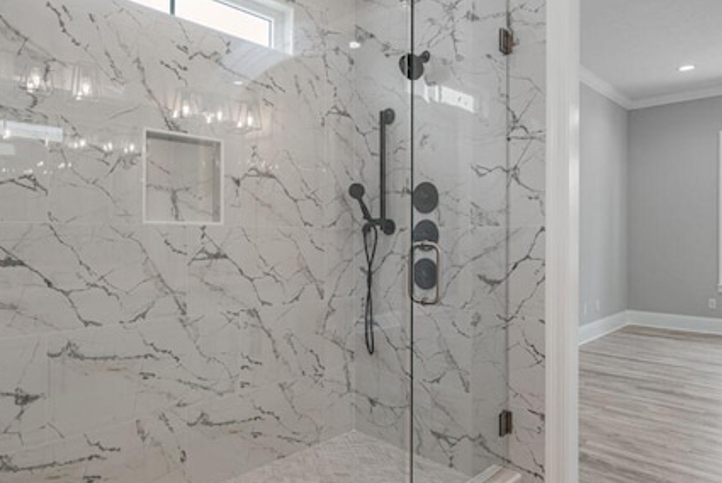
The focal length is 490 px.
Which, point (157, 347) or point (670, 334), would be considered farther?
point (670, 334)

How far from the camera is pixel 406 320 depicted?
6.97 feet

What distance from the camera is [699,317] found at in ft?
19.7

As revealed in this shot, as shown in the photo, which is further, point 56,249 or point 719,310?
point 719,310

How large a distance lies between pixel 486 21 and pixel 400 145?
66 centimetres

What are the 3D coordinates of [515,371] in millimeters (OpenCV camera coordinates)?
(679, 569, 2153)

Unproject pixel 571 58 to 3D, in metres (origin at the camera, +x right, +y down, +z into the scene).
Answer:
(0.86, -0.75, 1.99)

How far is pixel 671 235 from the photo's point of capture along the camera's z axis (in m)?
6.19

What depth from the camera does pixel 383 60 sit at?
234 centimetres

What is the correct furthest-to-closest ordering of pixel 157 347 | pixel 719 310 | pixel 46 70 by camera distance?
pixel 719 310 > pixel 157 347 > pixel 46 70

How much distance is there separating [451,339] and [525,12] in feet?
4.68

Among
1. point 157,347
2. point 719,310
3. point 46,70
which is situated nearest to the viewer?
point 46,70

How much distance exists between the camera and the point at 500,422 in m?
2.17

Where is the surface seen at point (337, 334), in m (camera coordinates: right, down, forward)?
(-0.12, 0.49, 2.60)

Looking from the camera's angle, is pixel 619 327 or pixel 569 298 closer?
pixel 569 298

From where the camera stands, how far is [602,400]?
11.7ft

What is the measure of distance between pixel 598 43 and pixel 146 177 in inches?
170

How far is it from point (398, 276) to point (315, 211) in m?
0.63

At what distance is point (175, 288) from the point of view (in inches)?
82.9

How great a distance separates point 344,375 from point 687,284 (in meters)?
5.45

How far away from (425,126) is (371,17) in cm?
78

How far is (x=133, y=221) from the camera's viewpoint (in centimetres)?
198

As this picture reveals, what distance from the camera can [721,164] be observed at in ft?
19.0
